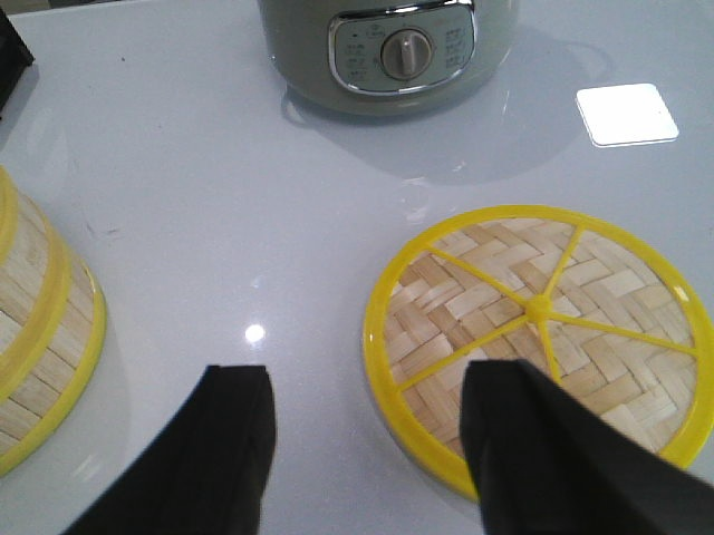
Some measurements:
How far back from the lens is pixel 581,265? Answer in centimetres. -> 37.3 cm
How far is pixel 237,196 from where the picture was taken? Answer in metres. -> 0.490 m
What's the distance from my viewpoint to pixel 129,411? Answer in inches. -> 14.9 in
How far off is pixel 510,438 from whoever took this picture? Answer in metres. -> 0.087 m
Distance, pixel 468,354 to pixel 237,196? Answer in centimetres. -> 25.7 cm
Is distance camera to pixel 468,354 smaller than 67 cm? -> Yes
